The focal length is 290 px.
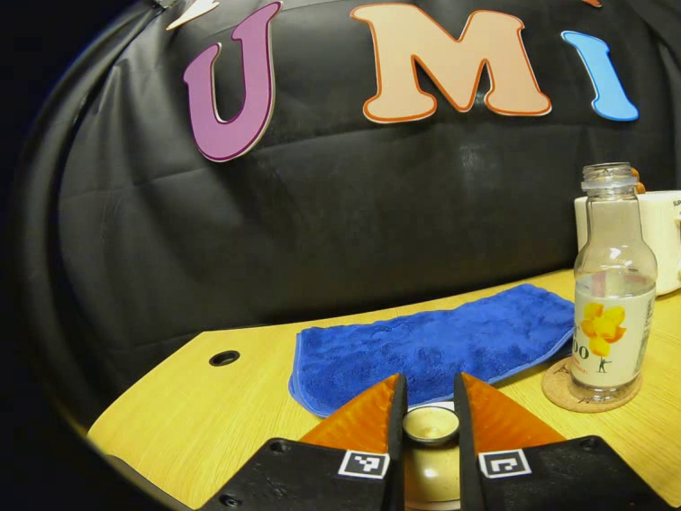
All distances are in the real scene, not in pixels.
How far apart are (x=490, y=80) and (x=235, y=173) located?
18.73 inches

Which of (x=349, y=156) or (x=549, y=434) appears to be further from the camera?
(x=349, y=156)

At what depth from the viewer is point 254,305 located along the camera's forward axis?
0.551m

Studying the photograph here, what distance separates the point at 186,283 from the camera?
54.1 cm

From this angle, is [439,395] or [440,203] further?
[440,203]

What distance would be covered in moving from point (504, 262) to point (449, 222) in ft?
0.448

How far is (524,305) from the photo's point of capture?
294 millimetres

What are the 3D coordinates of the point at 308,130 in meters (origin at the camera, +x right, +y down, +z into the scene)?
(-0.065, -0.226, 0.429)

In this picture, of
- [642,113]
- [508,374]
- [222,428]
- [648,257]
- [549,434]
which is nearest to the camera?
[549,434]

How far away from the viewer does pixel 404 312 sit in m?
0.463

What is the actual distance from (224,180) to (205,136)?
0.112 m

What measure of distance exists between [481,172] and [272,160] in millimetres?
347

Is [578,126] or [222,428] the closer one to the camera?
[222,428]

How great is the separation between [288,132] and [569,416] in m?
0.539

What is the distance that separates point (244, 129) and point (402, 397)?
468 mm

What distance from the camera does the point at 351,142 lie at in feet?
1.390

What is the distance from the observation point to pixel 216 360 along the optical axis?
1.344 ft

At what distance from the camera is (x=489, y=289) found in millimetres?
464

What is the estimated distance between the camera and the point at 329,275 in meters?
0.511

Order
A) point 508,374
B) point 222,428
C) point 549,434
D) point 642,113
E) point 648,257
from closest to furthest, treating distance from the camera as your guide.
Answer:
point 549,434, point 648,257, point 508,374, point 222,428, point 642,113

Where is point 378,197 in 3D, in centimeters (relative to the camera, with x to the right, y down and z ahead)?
(5.8, -10.4, 44.6)

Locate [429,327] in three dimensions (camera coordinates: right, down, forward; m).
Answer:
(0.096, 0.093, 0.304)

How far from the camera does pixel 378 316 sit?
47.3cm
